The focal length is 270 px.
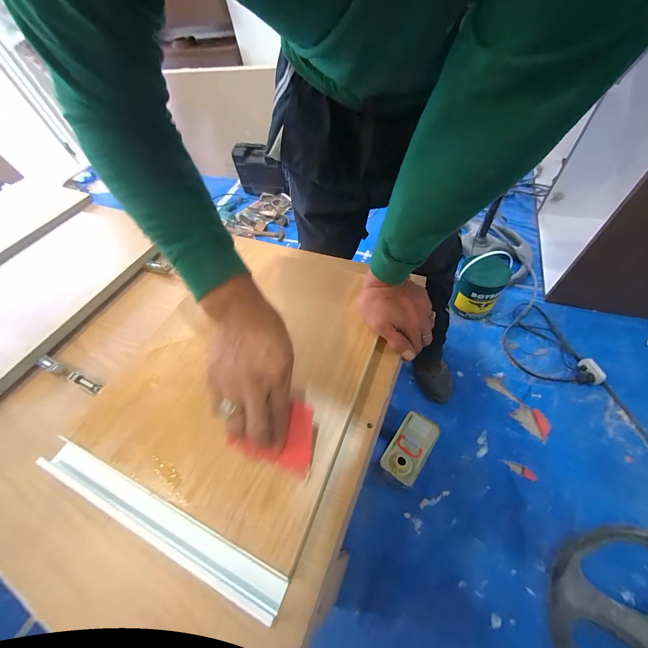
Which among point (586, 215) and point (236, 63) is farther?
point (236, 63)

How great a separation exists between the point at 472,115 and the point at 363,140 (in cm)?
34.7

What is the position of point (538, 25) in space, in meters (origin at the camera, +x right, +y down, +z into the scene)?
(0.129, -0.180, 0.166)

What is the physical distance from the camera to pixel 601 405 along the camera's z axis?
3.003 ft

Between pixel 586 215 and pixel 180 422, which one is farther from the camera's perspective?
pixel 586 215

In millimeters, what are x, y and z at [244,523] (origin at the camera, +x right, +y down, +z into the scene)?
(-85, 213, 293)

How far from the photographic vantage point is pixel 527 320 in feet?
3.629

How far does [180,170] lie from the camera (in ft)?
0.941

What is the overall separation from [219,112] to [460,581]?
248.0 centimetres

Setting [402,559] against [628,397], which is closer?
[402,559]

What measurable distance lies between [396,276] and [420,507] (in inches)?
30.16

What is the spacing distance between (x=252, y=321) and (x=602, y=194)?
5.232ft

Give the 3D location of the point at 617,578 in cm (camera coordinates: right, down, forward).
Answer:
(75.4, 65.3, 70.4)

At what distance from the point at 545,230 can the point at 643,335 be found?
1.922 ft

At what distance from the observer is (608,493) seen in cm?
79.6

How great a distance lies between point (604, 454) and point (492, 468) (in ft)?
1.124

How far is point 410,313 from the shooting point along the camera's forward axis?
15.72 inches

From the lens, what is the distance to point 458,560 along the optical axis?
740 millimetres

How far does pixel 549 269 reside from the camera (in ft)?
4.185

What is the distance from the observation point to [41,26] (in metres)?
0.203

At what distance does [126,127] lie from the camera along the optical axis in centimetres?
25.1

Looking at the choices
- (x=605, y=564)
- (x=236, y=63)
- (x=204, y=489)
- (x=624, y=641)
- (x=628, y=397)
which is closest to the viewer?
(x=204, y=489)

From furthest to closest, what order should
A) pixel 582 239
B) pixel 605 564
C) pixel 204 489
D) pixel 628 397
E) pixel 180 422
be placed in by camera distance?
pixel 582 239, pixel 628 397, pixel 605 564, pixel 180 422, pixel 204 489
